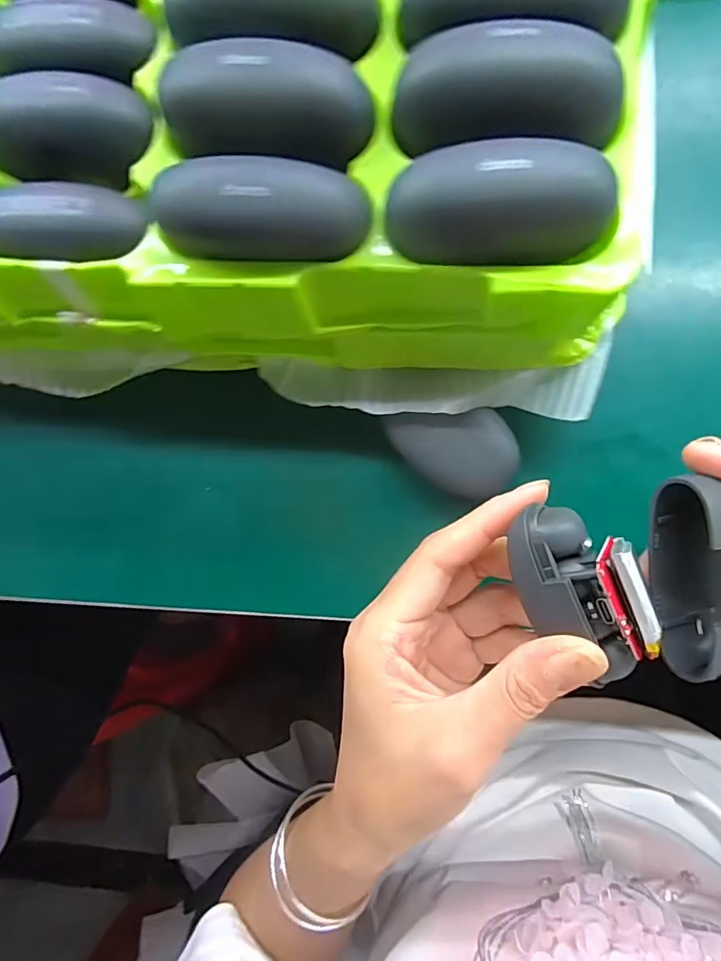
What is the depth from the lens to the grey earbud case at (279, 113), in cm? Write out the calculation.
Edges: (158, 92), (375, 111)
Physical span across the view ≈ 6.6 cm
Span in the image = √((375 - 158)² + (111 - 92)²) = 218 px
Focal length ≈ 490 px
Depth = focal length · physical span / span in the image = 490 · 6.6 / 218 = 14.8 cm
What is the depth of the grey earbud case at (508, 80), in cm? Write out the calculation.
Edges: (395, 91), (623, 83)
Physical span across the view ≈ 6.6 cm
Span in the image = √((623 - 395)² + (91 - 83)²) = 228 px
Depth = focal length · physical span / span in the image = 490 · 6.6 / 228 = 14.2 cm
